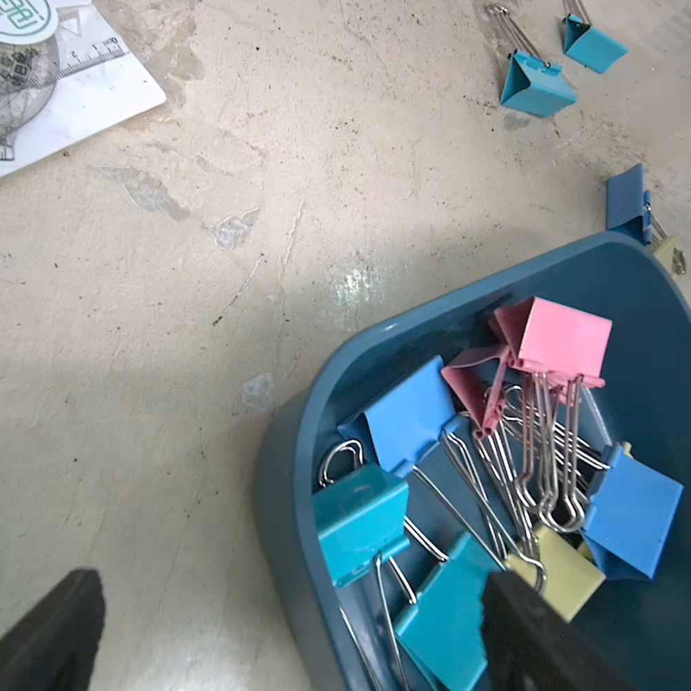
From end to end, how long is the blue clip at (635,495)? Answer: 0.054 m
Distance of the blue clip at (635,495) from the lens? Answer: 0.216 m
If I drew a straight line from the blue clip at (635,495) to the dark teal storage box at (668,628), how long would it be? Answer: 0.050 m
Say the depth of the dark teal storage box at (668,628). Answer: 0.196 m
